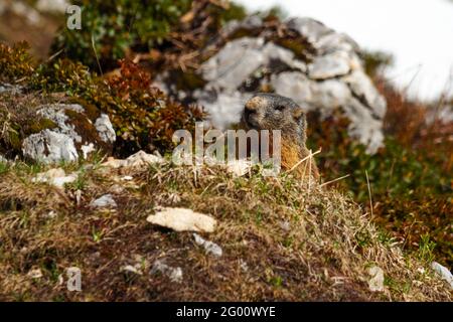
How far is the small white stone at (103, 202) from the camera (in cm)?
495.7
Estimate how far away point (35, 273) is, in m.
4.48
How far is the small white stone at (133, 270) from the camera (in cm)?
446.9
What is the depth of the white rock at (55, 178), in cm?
514.5
